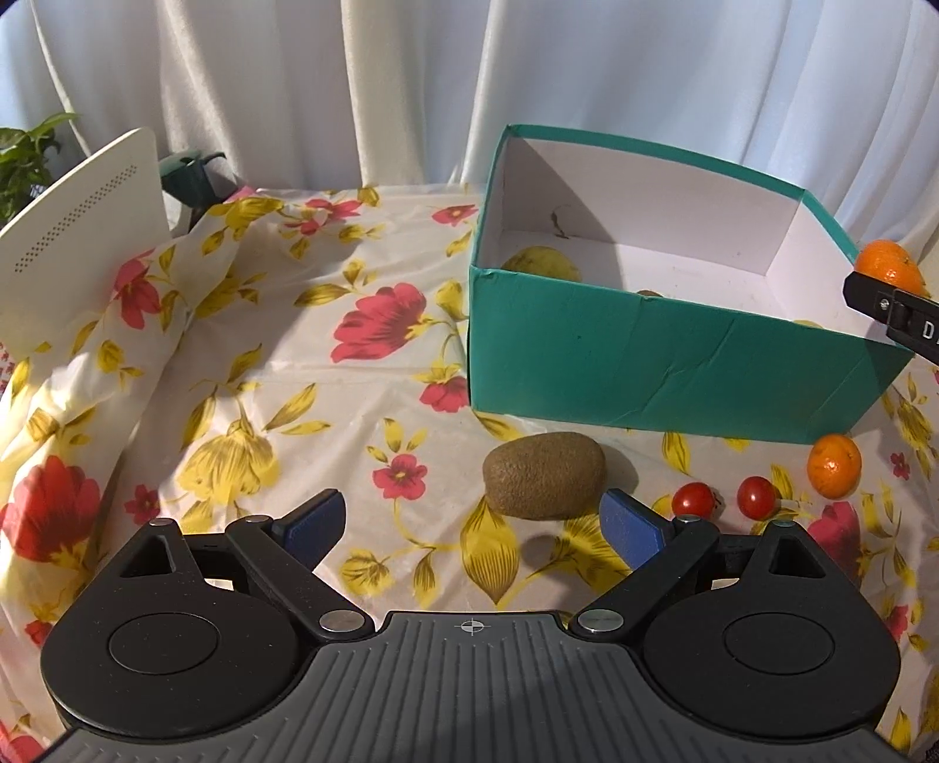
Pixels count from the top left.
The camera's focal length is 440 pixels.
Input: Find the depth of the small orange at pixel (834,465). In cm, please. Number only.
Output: 21.3
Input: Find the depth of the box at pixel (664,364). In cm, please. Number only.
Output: 21.4
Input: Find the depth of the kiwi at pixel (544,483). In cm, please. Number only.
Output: 21.2
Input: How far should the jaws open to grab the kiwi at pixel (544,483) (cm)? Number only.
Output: 4.5
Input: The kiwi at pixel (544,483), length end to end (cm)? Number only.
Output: 6.5
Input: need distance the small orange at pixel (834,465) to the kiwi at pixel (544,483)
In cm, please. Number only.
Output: 20.5
